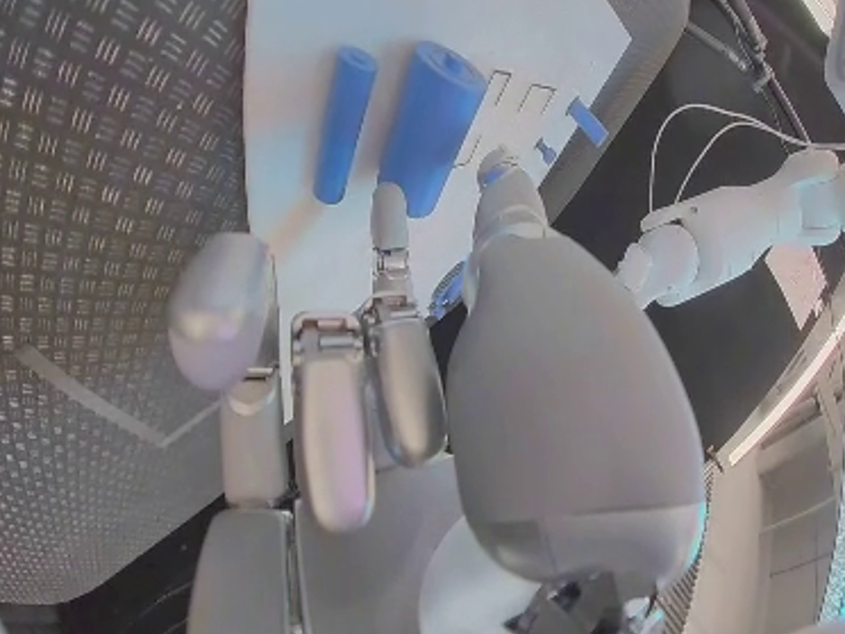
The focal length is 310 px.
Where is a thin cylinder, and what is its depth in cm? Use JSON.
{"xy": [344, 119], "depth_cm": 10.8}
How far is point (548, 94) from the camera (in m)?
0.185
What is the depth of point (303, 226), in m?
0.142
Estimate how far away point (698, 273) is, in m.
0.332
